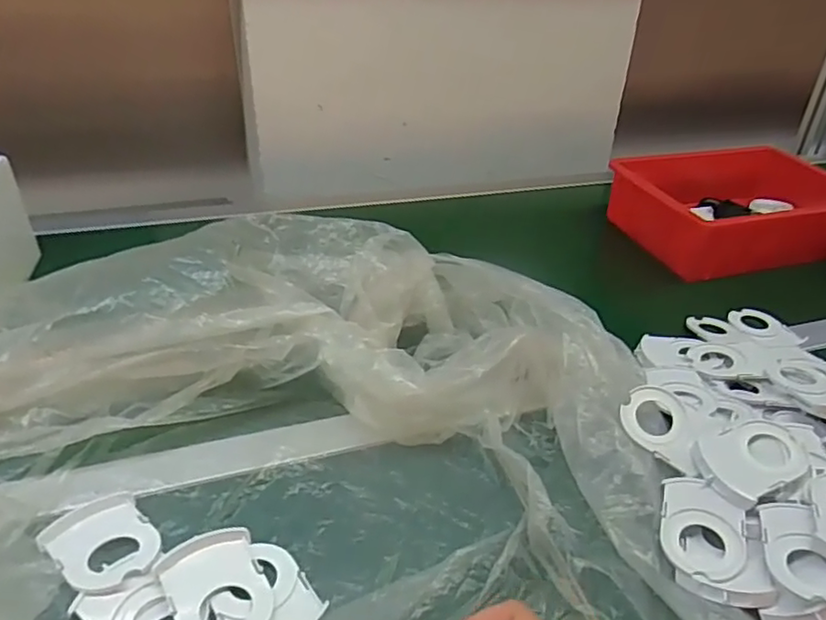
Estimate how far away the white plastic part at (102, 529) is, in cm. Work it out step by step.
Endpoints: (64, 578), (146, 517)
True size ≈ 6.6 cm
Apparent size = √((146 − 64)² + (578 − 517)²) = 102 px
Focal length ≈ 630 px
Distance = focal length × true size / apparent size = 630 × 6.6 / 102 = 40.8 cm
